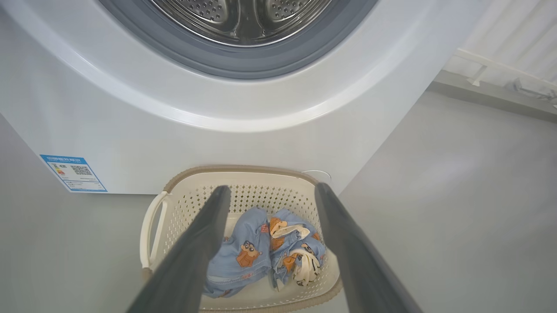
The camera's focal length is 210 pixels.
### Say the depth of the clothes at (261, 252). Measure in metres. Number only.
0.379

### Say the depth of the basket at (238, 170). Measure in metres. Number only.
0.405

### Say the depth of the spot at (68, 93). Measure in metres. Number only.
0.256

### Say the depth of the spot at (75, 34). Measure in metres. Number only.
0.224

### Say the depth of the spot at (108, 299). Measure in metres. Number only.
0.343

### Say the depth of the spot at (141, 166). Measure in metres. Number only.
0.376

